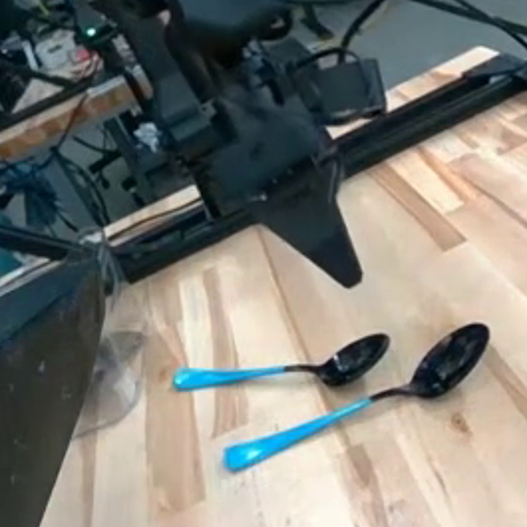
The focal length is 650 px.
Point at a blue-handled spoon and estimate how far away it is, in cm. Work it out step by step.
Position in the image: (454, 354)
Opposite edges: (240, 470), (485, 344)
Apparent span = √((485 - 240)² + (470 - 344)²) = 276 px
Actual span ≈ 19.0 cm
Depth = focal length · actual span / apparent span = 650 · 19.0 / 276 = 44.7 cm
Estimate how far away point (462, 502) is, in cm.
37.0
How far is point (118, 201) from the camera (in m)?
3.122
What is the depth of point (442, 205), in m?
0.626
